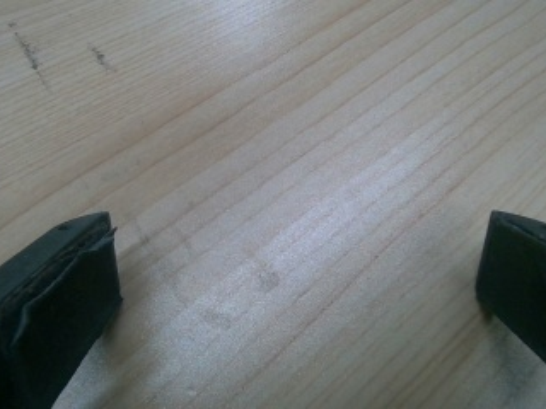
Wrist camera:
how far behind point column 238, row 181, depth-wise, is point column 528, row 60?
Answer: 27 millimetres.
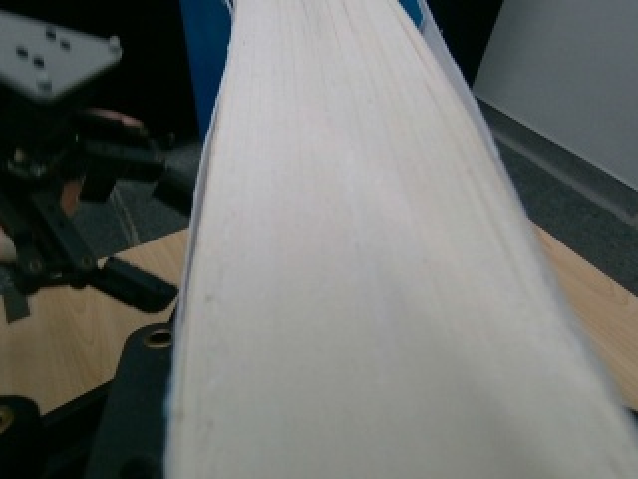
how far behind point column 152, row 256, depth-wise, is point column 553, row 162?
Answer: 1133 millimetres.
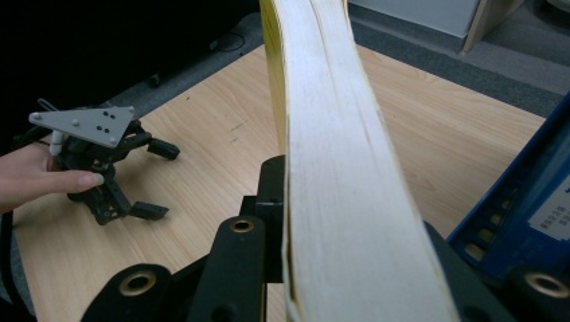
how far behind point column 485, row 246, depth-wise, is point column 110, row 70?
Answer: 1032 millimetres.
